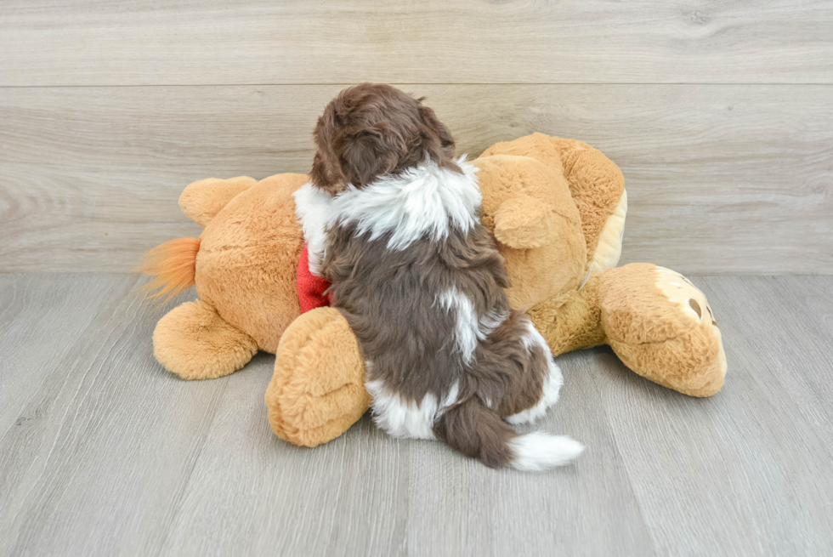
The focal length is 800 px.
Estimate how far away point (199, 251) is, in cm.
65.0
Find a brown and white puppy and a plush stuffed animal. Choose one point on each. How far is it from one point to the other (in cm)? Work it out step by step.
Brown and white puppy: pixel (424, 284), depth ≈ 54.4 cm
Plush stuffed animal: pixel (537, 252), depth ≈ 58.9 cm
Offset across the image ≈ 8.7 cm
Depth offset = 58.9 - 54.4 = 4.5 cm
Distance = sqrt(offset across the image^2 + depth offset^2) = sqrt(8.7^2 + 4.5^2) = 9.8 cm
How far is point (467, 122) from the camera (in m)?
0.698
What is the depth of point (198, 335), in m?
0.644
